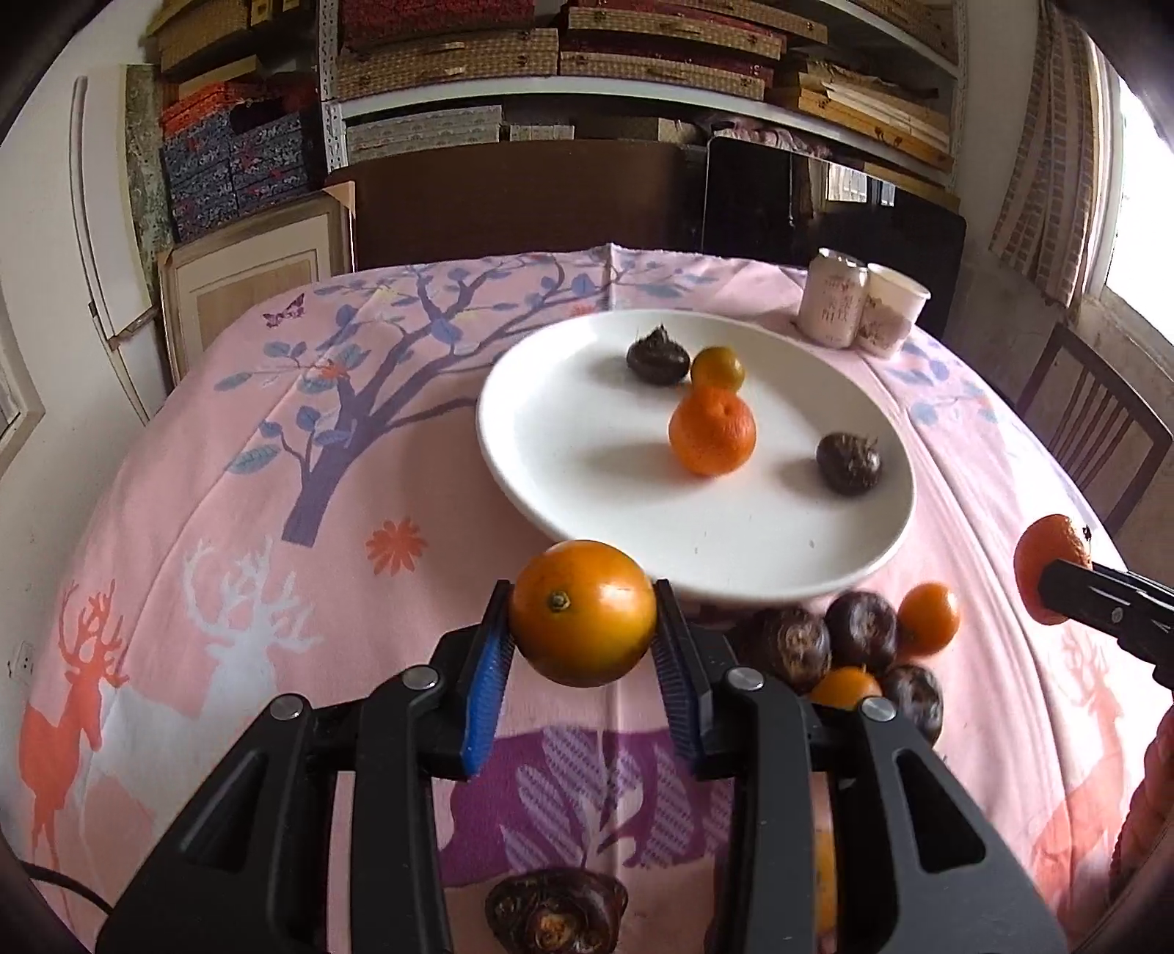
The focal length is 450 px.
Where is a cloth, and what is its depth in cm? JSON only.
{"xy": [307, 514], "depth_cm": 21.7}
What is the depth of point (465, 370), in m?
0.317
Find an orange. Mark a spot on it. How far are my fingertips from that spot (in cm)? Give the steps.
Where the fingertips would meet: pixel (580, 600), depth ≈ 13.1 cm
Orange: pixel (580, 601), depth ≈ 9.8 cm
Forward = object depth − fingertip depth = 9.8 − 13.1 = -3.3 cm
Right of the fingertips ≈ 0.0 cm
Down from the fingertips ≈ -0.9 cm
Distance = √(forward² + right² + down²) = √((-3.3)² + 0.0² + (-0.9)²) = 3.4 cm
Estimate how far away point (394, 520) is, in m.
0.218
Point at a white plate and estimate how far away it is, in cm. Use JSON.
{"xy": [572, 435], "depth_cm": 25.9}
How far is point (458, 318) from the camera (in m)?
0.388
